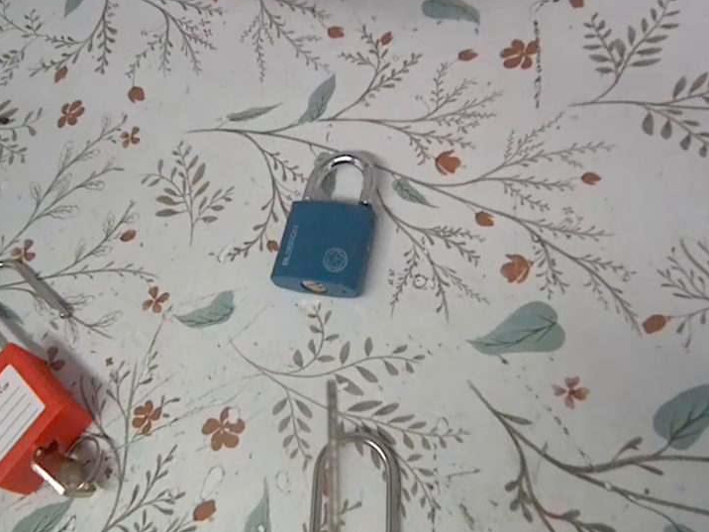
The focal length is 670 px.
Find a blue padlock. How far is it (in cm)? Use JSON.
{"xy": [322, 261], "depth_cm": 26.8}
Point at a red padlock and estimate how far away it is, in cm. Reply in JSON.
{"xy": [19, 417], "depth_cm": 26.7}
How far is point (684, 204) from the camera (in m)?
0.253
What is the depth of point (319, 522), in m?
0.235
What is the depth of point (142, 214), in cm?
32.1
